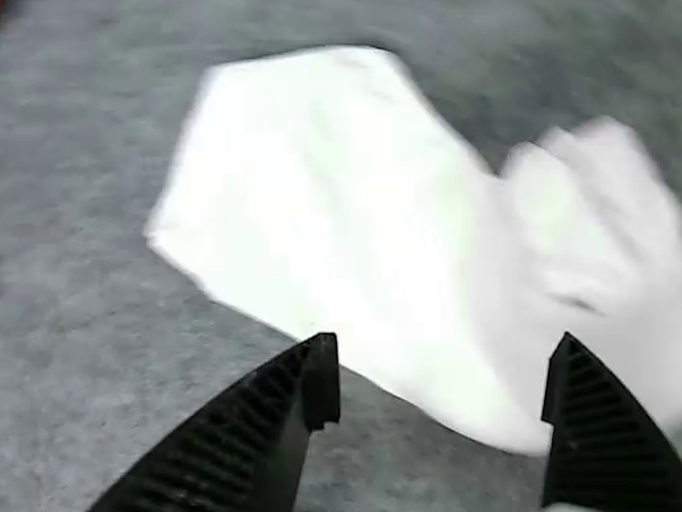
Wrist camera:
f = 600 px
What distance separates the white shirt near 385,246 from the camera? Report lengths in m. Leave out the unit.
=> 0.248
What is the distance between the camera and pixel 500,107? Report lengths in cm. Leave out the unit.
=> 24.6
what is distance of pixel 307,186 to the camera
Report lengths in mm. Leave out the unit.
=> 251
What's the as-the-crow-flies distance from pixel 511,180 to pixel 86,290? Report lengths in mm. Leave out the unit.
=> 185
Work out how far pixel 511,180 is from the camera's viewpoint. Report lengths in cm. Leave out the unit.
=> 24.2
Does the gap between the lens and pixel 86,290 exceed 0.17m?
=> yes
